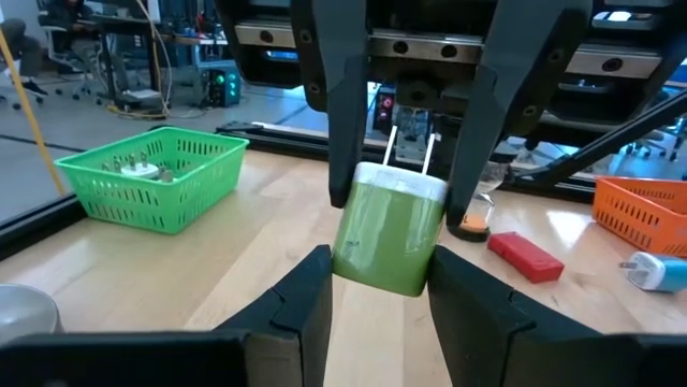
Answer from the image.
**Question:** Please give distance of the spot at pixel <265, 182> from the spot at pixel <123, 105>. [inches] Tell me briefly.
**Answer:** Close to 148.7 in.

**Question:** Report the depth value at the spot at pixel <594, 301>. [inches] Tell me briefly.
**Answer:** Maybe 11.5 in.

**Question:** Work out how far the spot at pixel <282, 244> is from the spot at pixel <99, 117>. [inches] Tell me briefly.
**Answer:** I'd say 154.3 in.

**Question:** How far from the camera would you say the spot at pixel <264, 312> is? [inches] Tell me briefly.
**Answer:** The spot at pixel <264, 312> sits about 2.6 in away.

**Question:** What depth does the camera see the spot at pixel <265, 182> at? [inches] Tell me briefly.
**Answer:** I'd say 17.5 in.

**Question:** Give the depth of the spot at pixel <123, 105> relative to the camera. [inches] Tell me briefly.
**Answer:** I'd estimate 135.5 in.

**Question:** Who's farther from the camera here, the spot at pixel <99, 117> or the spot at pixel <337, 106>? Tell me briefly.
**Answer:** That's the spot at pixel <99, 117>.

